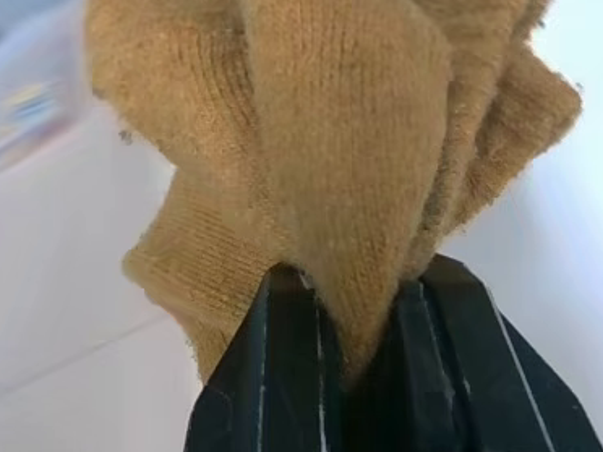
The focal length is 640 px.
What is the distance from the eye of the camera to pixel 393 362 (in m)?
0.07

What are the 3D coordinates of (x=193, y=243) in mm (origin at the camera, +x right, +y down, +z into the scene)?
(-18, 3, 110)

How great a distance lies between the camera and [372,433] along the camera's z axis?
0.234ft

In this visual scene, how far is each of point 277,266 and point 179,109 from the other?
1.07 inches

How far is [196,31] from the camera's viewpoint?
0.291ft

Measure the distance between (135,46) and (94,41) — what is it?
0.035ft

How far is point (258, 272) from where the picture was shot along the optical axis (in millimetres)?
99

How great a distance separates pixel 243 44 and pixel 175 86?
0.01 meters

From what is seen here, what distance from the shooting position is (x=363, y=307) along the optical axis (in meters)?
0.07

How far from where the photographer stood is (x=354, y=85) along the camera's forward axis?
0.239ft

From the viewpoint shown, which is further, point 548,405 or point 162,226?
point 162,226

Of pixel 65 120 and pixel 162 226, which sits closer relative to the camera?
pixel 162 226

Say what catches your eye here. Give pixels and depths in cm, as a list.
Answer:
- mustard-yellow sock (334, 128): 7.3 cm

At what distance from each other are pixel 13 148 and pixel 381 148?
50.4 centimetres

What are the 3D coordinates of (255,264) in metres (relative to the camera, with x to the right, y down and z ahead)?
(-0.007, 0.006, 0.099)

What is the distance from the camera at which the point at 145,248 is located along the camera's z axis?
0.12 m

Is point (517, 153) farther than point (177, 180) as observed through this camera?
No

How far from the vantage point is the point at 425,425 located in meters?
0.06
